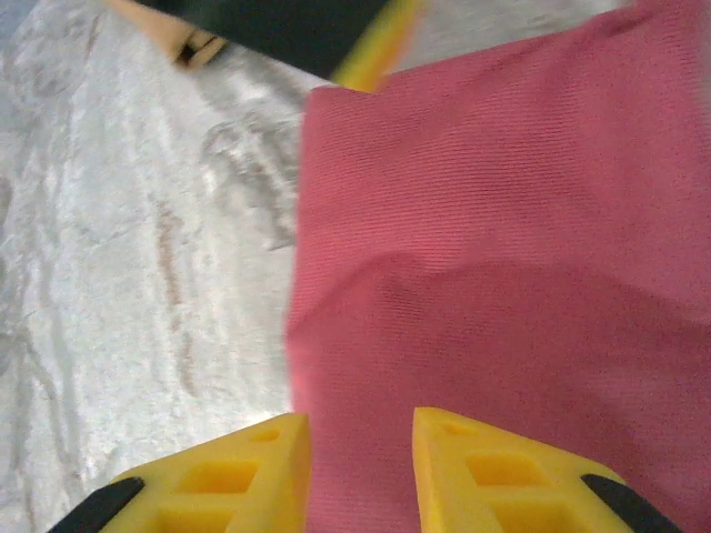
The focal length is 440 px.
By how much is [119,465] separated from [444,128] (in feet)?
0.810

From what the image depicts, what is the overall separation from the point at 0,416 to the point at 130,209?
0.166 meters

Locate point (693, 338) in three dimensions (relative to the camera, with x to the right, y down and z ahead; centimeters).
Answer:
(10.5, 2.2, 13.4)

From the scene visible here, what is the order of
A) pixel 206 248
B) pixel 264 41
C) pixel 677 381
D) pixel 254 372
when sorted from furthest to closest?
pixel 206 248 → pixel 254 372 → pixel 677 381 → pixel 264 41

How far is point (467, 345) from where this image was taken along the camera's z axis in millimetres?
155

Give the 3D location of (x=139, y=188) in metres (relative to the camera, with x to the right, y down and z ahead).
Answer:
(-0.146, -0.053, 0.290)

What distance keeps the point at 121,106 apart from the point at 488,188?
290 millimetres

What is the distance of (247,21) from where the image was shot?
0.083 metres

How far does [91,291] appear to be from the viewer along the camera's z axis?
0.284 m

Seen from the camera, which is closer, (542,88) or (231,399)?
(542,88)

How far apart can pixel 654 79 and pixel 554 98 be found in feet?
0.105

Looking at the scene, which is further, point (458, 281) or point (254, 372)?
point (254, 372)

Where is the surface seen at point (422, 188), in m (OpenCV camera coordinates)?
(0.025, -0.030, 0.164)

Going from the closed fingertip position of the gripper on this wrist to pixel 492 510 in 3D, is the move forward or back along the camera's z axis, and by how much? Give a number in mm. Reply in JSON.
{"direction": "back", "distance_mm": 36}

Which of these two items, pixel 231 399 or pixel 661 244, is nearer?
pixel 661 244

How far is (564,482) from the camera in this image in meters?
0.061

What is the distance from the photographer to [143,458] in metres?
0.237

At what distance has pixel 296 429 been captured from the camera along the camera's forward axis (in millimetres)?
81

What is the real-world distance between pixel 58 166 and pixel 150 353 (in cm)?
18.8

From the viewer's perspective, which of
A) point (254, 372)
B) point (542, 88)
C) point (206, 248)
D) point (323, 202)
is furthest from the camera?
point (206, 248)

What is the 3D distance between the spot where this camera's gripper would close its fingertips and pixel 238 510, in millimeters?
40

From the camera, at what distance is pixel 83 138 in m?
0.329

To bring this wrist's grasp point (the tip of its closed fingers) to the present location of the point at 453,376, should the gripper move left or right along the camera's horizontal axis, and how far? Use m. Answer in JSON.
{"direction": "right", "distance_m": 0.033}

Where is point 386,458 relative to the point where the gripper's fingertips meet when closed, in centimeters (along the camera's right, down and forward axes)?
(0.9, 3.0, 5.5)

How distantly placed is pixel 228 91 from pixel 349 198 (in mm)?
154

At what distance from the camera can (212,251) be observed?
0.252 meters

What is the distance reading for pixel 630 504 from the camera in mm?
56
